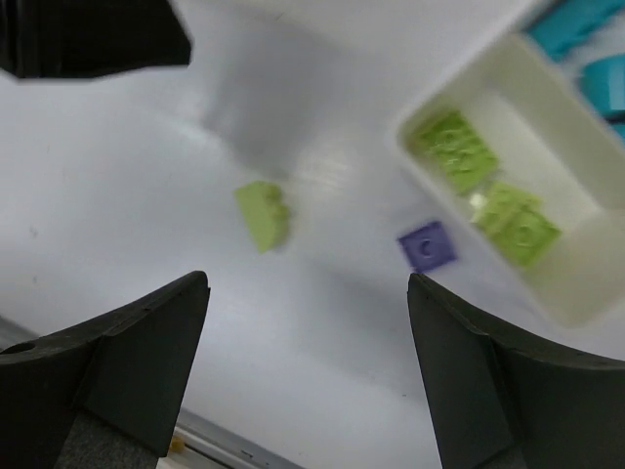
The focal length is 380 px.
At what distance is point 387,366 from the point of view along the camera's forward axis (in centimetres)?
28.6

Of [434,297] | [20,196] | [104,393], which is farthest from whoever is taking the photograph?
[20,196]

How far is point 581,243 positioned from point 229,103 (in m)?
0.27

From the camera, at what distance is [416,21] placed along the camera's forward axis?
0.26m

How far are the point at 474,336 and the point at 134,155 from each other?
29.1 cm

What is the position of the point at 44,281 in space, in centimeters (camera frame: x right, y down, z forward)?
(-23.3, 4.2, 31.9)

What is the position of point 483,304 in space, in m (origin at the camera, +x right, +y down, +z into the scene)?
(0.116, 0.052, 0.273)

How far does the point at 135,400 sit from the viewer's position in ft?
0.30

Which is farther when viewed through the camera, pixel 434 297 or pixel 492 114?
pixel 492 114

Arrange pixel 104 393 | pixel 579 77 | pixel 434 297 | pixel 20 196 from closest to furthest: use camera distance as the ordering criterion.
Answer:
pixel 104 393 < pixel 434 297 < pixel 579 77 < pixel 20 196

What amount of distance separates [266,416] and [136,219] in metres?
0.19

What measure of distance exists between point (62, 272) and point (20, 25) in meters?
0.27

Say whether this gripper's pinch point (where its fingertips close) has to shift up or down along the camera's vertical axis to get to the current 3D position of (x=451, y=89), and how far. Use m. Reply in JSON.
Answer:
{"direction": "up", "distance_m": 0.092}

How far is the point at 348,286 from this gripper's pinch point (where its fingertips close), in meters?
0.14

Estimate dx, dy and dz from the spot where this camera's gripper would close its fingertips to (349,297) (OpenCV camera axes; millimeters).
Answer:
(27, 30, 136)

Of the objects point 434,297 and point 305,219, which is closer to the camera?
point 434,297

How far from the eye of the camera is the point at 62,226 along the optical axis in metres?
0.31

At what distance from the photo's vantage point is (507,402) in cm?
6.9

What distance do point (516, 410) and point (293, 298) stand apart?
232 millimetres

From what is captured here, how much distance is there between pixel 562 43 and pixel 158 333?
0.26 meters

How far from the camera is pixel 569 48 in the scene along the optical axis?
22.8 centimetres

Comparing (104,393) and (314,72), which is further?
(314,72)

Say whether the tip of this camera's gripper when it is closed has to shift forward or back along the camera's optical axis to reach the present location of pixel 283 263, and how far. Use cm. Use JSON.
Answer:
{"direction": "forward", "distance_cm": 14.0}

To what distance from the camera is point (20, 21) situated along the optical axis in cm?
10.4

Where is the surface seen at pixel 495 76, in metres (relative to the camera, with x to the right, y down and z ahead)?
(0.115, -0.102, 0.250)

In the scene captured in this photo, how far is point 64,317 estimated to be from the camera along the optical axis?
32.0cm

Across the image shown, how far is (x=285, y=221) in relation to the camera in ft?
0.94
